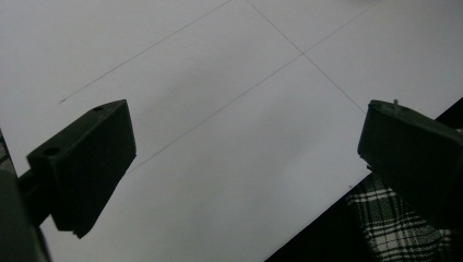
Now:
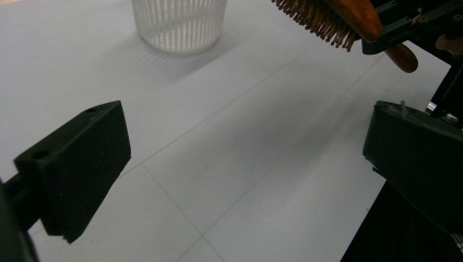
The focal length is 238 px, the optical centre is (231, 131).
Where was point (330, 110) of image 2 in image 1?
out of view
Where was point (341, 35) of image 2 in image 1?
moved
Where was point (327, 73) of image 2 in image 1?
out of view
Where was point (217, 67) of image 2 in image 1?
out of view
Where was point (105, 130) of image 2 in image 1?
on the gripper
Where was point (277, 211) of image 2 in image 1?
[390, 38]
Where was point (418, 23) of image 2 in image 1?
moved
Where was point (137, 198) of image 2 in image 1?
[238, 21]
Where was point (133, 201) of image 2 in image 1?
[235, 24]
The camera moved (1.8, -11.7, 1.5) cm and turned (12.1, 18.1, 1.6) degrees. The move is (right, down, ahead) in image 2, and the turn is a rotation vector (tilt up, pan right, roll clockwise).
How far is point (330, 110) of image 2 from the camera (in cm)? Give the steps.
Match in image 1: out of view, so can't triangulate
Depth by eye ≈ 33.3 cm
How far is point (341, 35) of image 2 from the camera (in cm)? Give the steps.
Match in image 1: it moved, so can't triangulate
Depth by eye ≈ 18.7 cm
